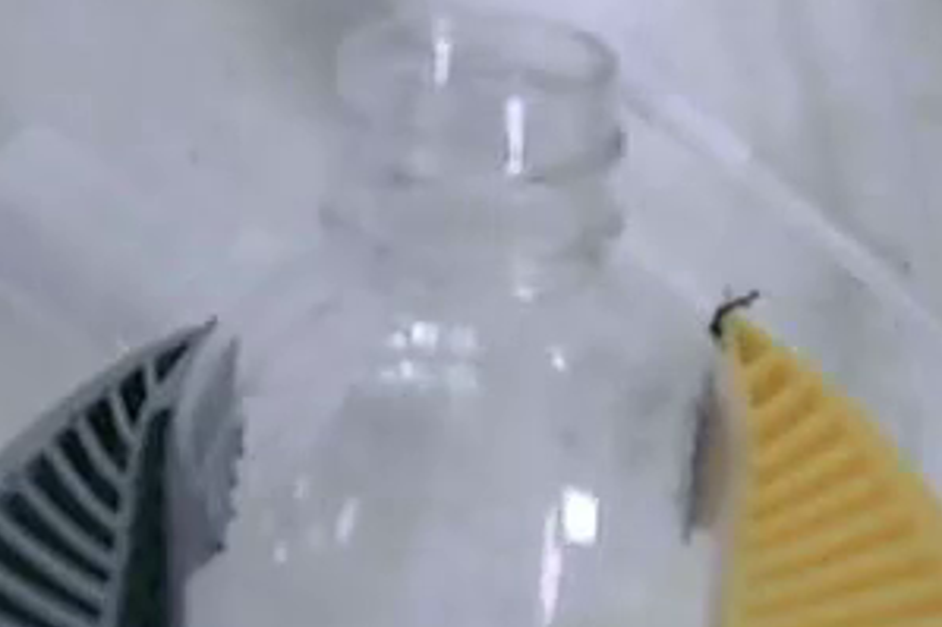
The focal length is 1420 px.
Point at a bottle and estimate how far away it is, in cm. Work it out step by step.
Pixel: (445, 615)
Edge pixels: (174, 453), (712, 466)
Apparent size = sqrt((712 - 174)^2 + (466 - 453)^2) = 538 px
True size ≈ 5.0 cm
Depth = focal length * true size / apparent size = 1420 * 5.0 / 538 = 13.2 cm
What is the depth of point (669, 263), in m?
0.146
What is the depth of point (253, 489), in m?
0.131
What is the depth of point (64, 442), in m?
0.127
